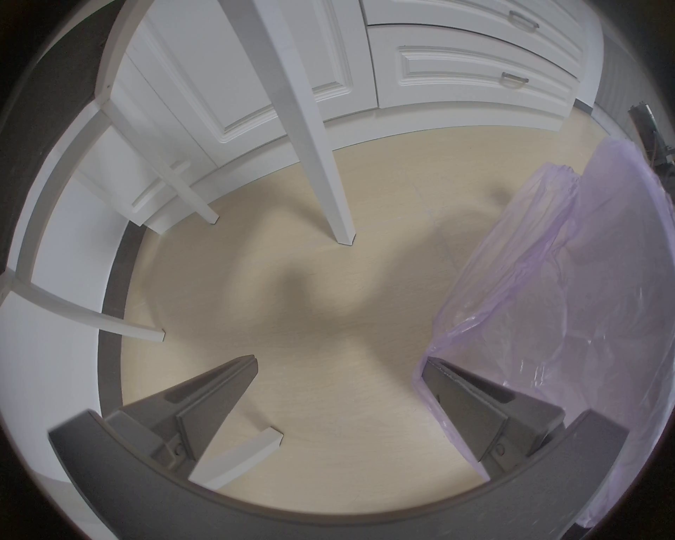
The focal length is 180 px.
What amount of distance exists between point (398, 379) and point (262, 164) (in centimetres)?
52.8

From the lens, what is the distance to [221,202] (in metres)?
0.448

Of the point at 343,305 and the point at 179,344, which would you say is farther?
the point at 179,344

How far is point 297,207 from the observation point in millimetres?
359

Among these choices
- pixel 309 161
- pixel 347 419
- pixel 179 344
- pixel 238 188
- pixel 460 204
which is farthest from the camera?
pixel 238 188

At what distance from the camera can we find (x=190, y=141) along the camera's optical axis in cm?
28.1

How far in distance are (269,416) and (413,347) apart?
0.769ft

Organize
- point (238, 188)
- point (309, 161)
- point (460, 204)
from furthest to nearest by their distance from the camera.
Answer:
point (238, 188) → point (460, 204) → point (309, 161)

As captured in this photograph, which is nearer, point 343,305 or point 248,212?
point 343,305

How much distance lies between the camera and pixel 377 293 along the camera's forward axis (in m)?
0.256

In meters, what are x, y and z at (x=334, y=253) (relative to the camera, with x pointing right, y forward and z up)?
(-0.003, 0.297, 0.028)

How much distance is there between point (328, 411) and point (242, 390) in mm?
187

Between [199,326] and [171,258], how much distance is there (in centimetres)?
28.1

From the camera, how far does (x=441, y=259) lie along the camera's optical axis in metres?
0.251

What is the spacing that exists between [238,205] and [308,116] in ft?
1.250

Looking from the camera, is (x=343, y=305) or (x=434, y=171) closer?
(x=343, y=305)

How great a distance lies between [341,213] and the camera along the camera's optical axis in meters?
0.224

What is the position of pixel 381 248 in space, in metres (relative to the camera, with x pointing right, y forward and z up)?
(0.070, 0.281, 0.035)

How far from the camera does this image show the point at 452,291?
0.754 feet

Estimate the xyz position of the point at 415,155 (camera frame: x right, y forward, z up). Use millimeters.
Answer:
(175, 347, 255)

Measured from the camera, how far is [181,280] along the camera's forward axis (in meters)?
0.375

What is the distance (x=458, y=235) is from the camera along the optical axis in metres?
0.258

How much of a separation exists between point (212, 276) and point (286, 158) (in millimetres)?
333
